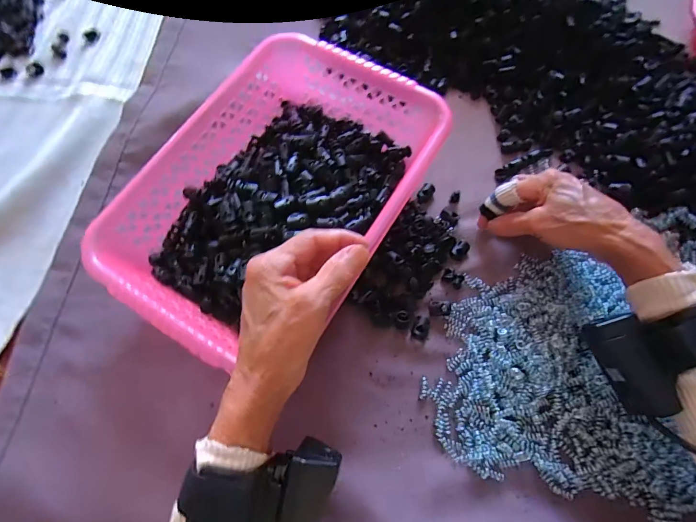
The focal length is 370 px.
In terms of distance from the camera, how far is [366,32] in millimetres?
459

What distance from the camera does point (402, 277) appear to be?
1.176ft

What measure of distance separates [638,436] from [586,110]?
0.334 metres

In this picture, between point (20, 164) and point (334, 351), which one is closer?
point (334, 351)

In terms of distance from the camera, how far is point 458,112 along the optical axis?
0.443 meters

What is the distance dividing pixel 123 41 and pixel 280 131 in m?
0.291

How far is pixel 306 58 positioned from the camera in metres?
0.397

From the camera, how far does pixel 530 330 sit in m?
0.332

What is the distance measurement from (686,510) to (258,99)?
53.2 centimetres

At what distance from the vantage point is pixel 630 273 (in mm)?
278

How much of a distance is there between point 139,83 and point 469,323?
49.5cm

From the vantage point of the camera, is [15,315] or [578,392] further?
[15,315]

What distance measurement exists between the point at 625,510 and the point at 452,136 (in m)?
0.387

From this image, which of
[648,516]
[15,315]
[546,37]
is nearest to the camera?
[648,516]

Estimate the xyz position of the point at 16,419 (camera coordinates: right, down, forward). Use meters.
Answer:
(-0.297, 0.142, 0.332)

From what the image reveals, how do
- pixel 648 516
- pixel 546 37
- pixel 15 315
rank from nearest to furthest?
pixel 648 516 → pixel 15 315 → pixel 546 37

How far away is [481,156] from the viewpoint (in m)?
0.424

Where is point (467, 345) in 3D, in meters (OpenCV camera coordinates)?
(0.111, 0.078, 0.342)

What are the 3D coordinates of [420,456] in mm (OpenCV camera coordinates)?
(61, 166, 313)

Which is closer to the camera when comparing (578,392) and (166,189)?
(578,392)

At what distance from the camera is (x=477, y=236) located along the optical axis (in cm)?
38.2

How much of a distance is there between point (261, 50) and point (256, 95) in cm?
4.3

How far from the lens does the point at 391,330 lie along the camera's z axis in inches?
13.78
